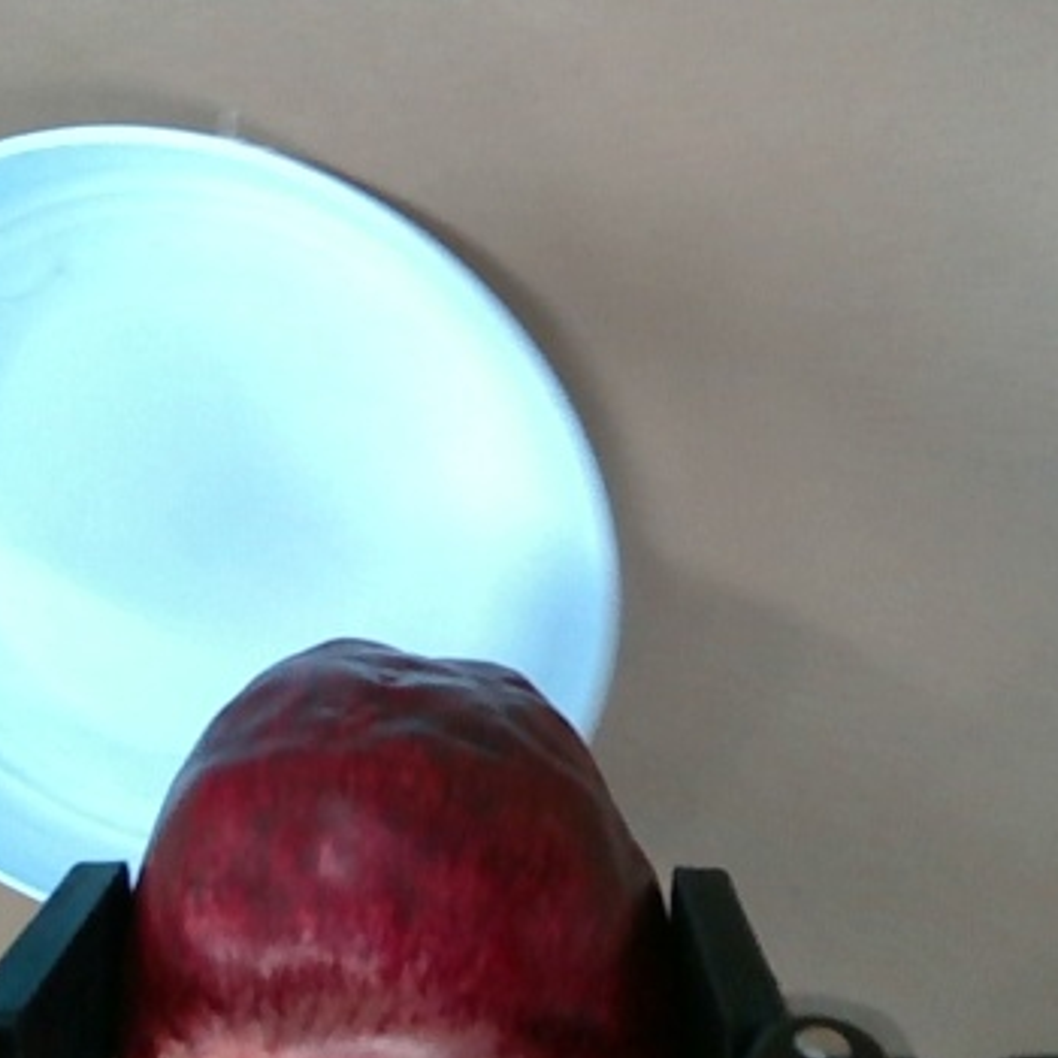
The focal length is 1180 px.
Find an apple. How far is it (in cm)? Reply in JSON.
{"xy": [397, 983], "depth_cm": 11.7}
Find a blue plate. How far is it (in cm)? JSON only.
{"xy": [131, 415], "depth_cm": 26.3}
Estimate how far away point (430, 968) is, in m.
0.12
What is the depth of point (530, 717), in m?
0.15
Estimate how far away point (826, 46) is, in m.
0.22
